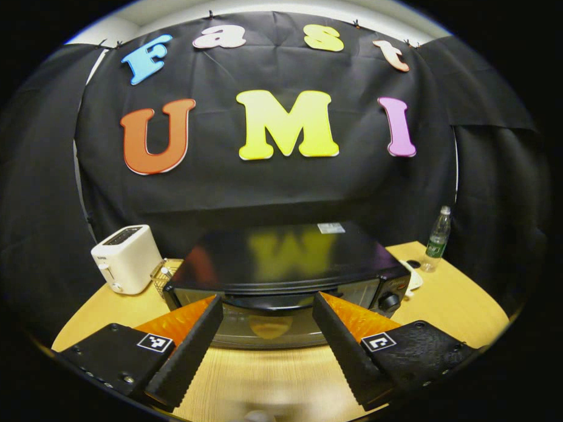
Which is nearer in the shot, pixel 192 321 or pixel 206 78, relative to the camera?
pixel 192 321

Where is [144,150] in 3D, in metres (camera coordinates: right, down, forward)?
(-0.448, -0.232, 0.496)

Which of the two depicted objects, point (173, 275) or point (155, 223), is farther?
point (155, 223)

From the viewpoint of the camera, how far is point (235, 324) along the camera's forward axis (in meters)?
0.206

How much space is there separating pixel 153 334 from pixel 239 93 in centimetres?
66.5

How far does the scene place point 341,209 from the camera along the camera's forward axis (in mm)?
624

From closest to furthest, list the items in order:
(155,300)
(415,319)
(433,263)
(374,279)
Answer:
(374,279), (415,319), (155,300), (433,263)

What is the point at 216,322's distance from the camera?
113 millimetres

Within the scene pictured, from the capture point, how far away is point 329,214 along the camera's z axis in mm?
621

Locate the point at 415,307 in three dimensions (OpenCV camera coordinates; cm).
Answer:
(29.5, 23.2, 29.2)

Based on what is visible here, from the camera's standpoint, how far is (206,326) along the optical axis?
0.093 meters

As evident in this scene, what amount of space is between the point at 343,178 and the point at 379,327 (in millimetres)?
572

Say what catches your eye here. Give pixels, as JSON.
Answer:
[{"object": "pale wooden table", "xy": [449, 296]}]

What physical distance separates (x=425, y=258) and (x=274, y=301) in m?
0.474

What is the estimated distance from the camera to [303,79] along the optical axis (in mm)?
511

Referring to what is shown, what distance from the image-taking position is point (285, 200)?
1.936 ft

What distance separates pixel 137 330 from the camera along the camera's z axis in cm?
5.9

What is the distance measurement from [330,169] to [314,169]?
5.3cm
